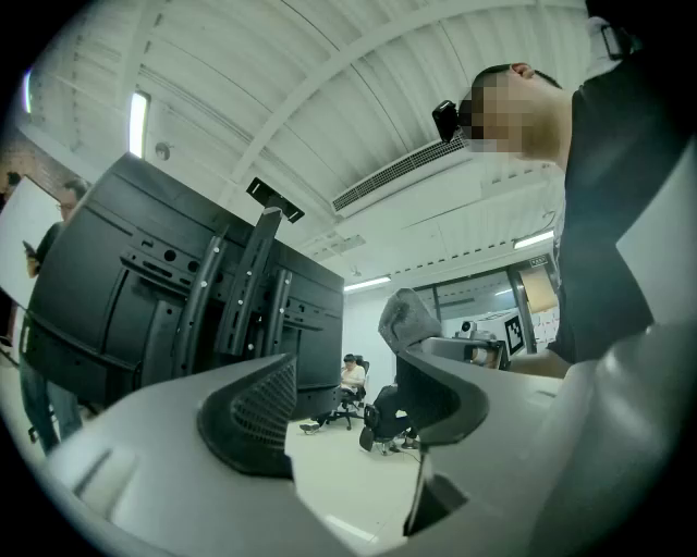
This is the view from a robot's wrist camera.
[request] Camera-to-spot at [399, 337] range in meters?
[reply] Relative to the camera, the spot at [399, 337] sits at a depth of 0.20m.
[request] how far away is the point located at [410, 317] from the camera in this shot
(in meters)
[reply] From the viewpoint of this photo, the point located at [410, 317] is 0.20m away.
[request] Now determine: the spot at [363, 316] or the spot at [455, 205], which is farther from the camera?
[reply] Looking at the spot at [363, 316] and the spot at [455, 205], the one further back is the spot at [363, 316].
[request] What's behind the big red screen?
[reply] The big screen is black, not red.
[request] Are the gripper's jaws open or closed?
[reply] The gripper's jaws are open, with a gap between them.
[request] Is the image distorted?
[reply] Yes, it has strong fisheye distortion with dark, rounded corners.
